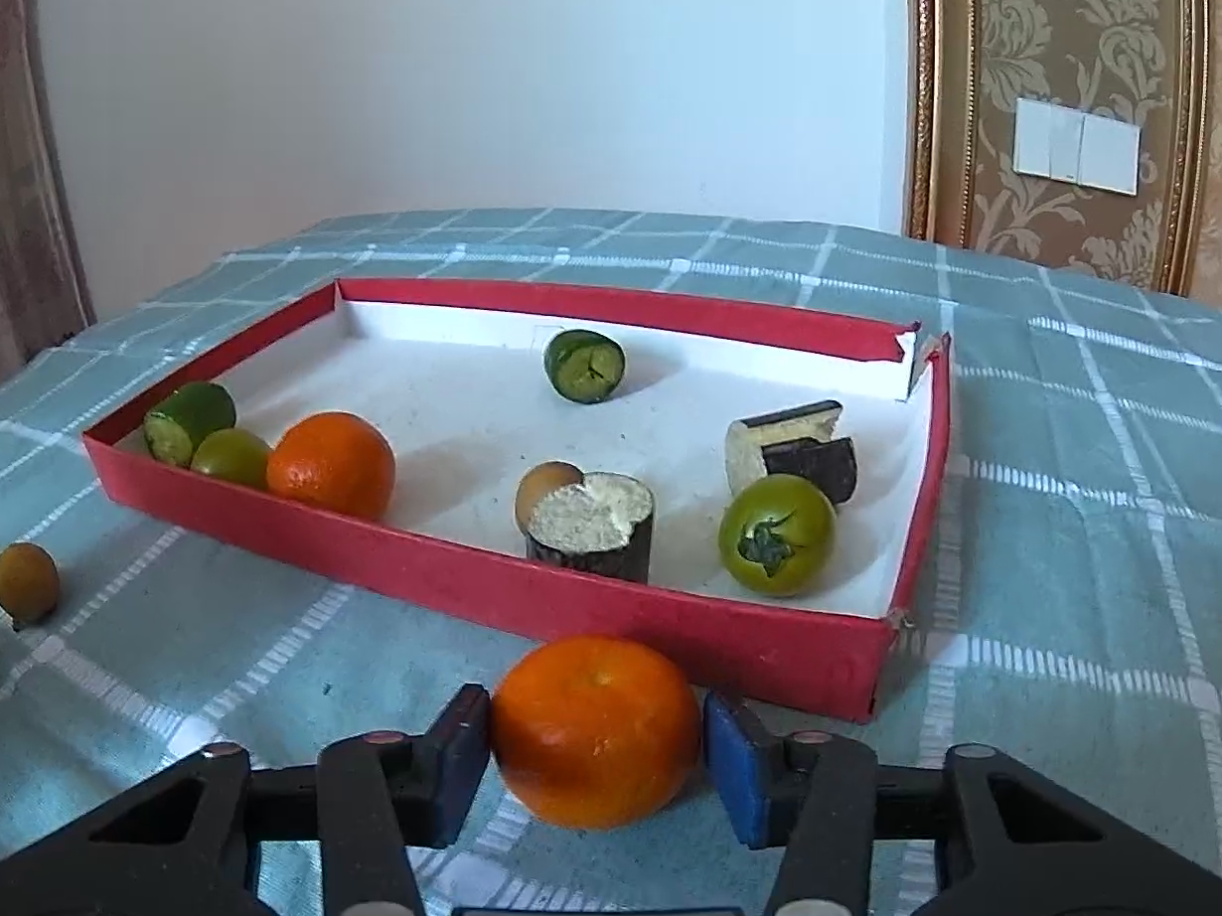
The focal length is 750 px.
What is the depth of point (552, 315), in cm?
34.7
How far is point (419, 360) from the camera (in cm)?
35.5
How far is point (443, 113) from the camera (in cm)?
78.9
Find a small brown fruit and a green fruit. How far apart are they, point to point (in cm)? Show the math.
Small brown fruit: pixel (21, 573), depth ≈ 20.5 cm
Green fruit: pixel (778, 529), depth ≈ 19.1 cm
Gap in the image plane ≈ 25.3 cm
Depth gap = 20.5 - 19.1 = 1.4 cm
Total distance = √(gap in the image plane² + depth gap²) = √(25.3² + 1.4²) = 25.3 cm
